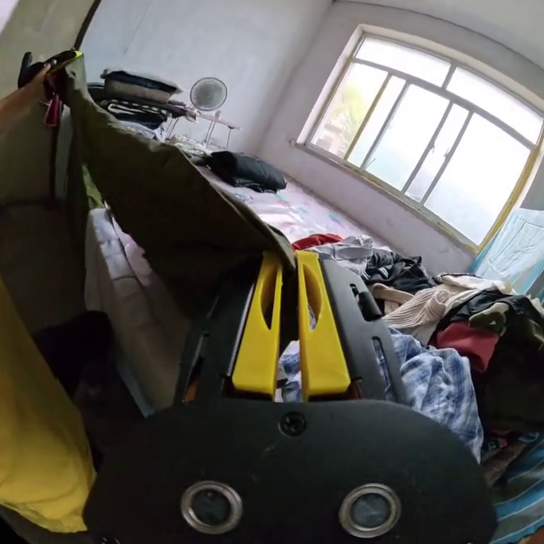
(1) distance from camera to the spot at (267, 64)?
Solution: ~6.5 ft
(2) What's the depth of the spot at (209, 129) in this frame?
Solution: ~6.6 ft
(3) Give the depth of the spot at (317, 84) relative to the camera.
Solution: ~7.1 ft
(4) Can you measure the spot at (358, 76) to the spot at (317, 84)?
Solution: ~1.8 ft
(5) Along the viewing direction, how far away is the spot at (174, 76)?
Solution: ~5.0 ft
(6) Need depth of the spot at (444, 170) from the camera.
Solution: ~5.8 ft
